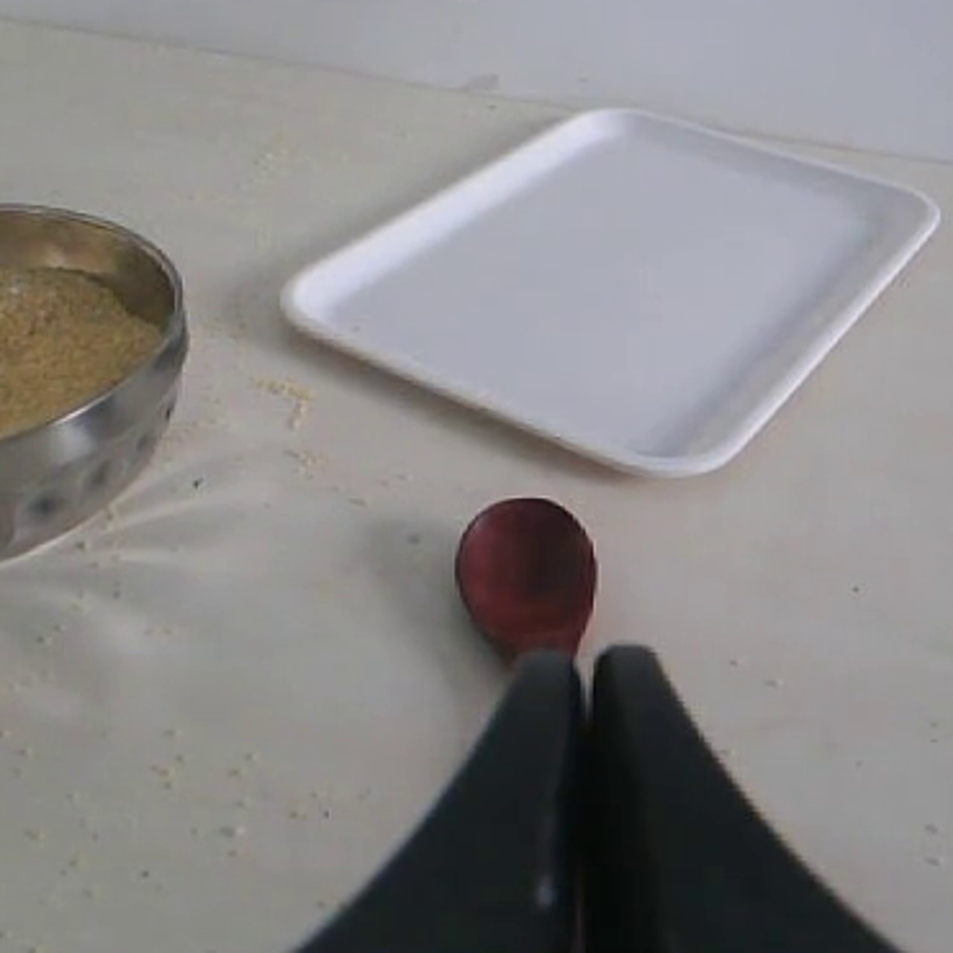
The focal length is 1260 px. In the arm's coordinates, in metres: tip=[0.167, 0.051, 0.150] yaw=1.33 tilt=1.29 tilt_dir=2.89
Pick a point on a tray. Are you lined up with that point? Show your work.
Tray: at (628, 273)
Where the gripper would land, going straight down: below the picture
Gap right in the picture ≈ 0.025 m
Gap up in the picture ≈ 0.391 m
Picture right, in the arm's axes = (cos(yaw), sin(yaw)) = (cos(1.33), sin(1.33)) = (0.238, 0.971)
Picture up, in the arm's axes = (-sin(yaw), cos(yaw)) = (-0.971, 0.238)
Move = gap right × picture right + gap up × picture up = 0.025 × (0.238, 0.971) + 0.391 × (-0.971, 0.238) = (-0.374, 0.117) m
Target = tip + move = (0.167, 0.051) + (-0.374, 0.117) = (-0.207, 0.168) m
Distance to move = √((-0.374)² + 0.117²) = 0.392 m
Lined up (within 0.02 m)? 0.392 ≥ 0.02, so no
